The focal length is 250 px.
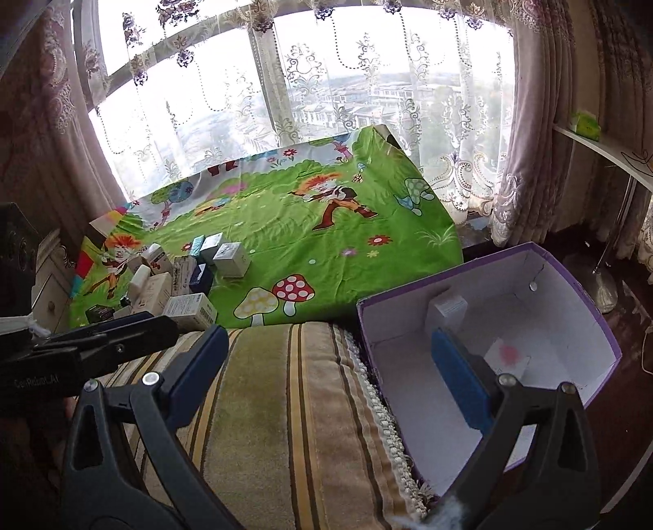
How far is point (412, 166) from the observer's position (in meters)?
0.438

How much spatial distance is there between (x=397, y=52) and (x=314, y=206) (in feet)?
2.031

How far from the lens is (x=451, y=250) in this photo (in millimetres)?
333

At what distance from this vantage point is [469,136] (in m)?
0.780

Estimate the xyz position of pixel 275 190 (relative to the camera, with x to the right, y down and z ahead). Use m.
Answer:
(-0.142, -0.163, 0.623)

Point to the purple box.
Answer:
[571, 285]

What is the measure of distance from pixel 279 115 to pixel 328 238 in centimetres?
54.1

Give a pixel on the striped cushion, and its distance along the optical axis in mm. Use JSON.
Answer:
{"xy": [286, 408], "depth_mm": 140}

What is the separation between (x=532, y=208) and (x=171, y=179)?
4.804 feet

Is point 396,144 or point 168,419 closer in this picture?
point 168,419

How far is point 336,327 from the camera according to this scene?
0.965 ft

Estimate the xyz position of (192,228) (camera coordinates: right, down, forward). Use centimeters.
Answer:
(-34.8, -6.2, 56.2)

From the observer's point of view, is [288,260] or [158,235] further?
[158,235]

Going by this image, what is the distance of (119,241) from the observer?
0.547m

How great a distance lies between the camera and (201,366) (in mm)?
81

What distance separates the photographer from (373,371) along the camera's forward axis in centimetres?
22.3

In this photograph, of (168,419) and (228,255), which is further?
(228,255)

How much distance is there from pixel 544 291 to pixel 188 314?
522 millimetres

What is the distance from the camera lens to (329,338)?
9.78 inches
